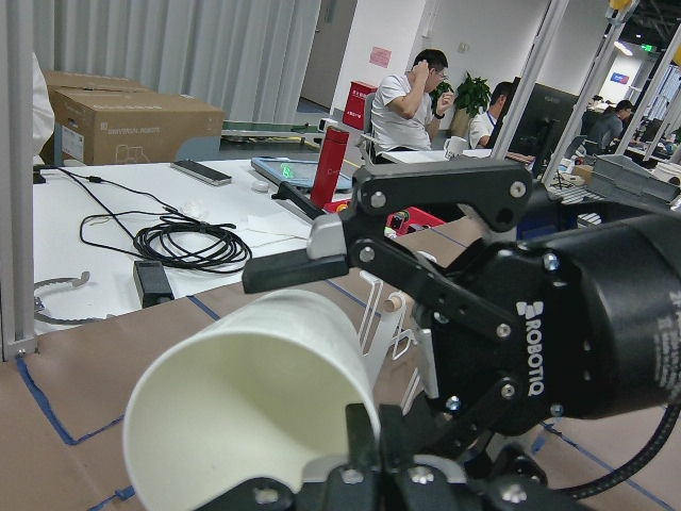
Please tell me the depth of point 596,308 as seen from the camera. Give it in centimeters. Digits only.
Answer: 17.2
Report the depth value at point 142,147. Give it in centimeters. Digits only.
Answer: 286.7
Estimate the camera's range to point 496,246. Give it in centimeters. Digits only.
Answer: 18.6
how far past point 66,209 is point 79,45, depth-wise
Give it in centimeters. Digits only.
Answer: 215.5
